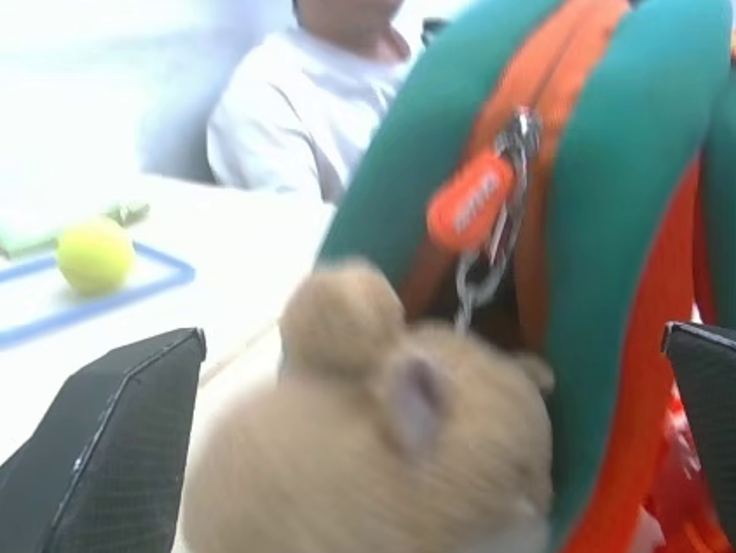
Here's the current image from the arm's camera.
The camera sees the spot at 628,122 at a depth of 4.8 inches.
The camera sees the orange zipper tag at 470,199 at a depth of 4.7 inches.
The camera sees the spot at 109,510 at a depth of 2.6 inches.
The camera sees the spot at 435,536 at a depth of 4.3 inches.
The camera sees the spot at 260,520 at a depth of 4.6 inches.
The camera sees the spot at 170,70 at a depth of 34.8 inches.
